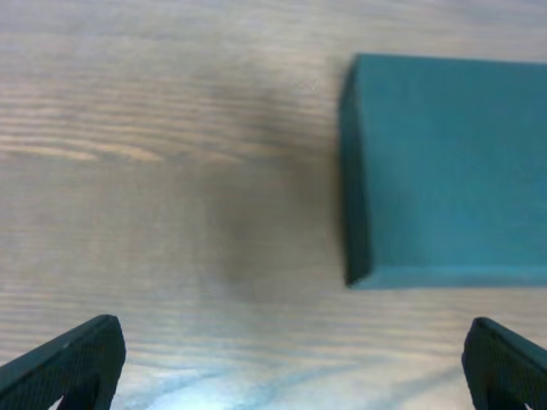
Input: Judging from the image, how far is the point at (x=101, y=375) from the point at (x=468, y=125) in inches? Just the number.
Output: 11.5
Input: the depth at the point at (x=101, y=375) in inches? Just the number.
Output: 3.6
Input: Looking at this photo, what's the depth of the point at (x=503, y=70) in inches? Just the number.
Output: 12.0
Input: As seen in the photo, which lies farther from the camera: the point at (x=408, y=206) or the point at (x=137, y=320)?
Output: point at (x=137, y=320)
